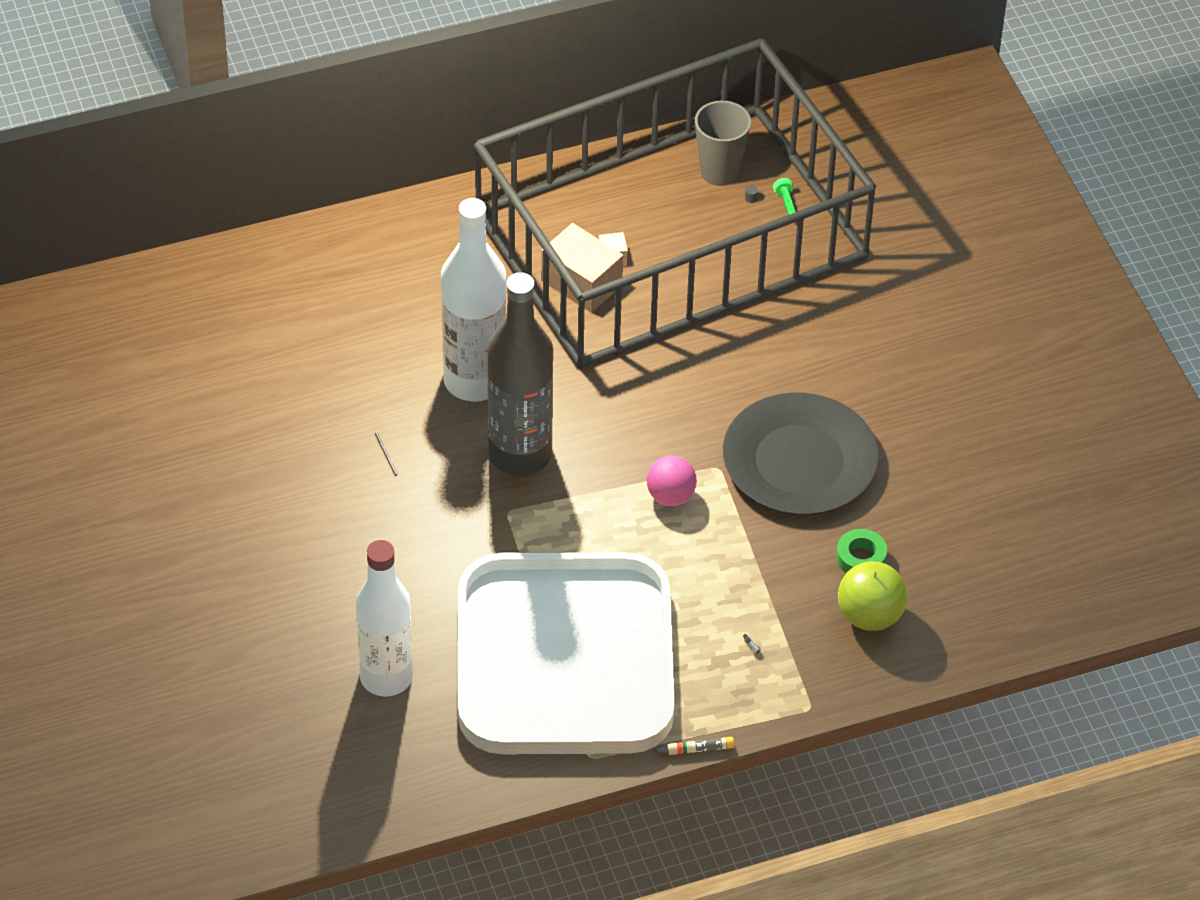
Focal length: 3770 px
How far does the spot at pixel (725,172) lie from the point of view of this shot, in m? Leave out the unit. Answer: 4.74
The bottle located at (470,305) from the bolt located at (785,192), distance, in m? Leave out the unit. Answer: 0.53
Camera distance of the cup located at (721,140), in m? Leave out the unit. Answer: 4.68
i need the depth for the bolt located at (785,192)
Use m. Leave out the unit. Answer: 4.73
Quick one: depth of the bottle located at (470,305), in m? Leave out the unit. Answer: 4.40
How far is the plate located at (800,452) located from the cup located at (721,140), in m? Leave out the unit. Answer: 0.44
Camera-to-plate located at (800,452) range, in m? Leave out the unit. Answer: 4.49
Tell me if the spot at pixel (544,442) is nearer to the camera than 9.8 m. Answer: yes
